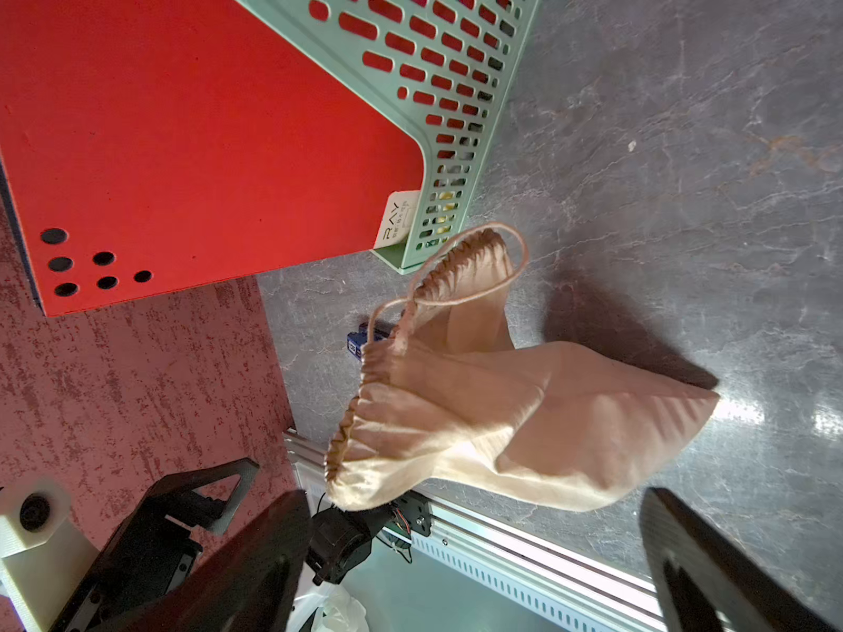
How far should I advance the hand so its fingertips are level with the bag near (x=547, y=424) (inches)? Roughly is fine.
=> Still 5 in.
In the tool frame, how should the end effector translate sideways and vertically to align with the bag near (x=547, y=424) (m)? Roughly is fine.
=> It's 0.05 m to the right and 0.09 m down.
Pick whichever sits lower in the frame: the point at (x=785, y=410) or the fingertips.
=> In the frame, the fingertips appear lower than the point at (x=785, y=410).
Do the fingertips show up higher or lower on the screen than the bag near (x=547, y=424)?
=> The fingertips are lower in the camera image.
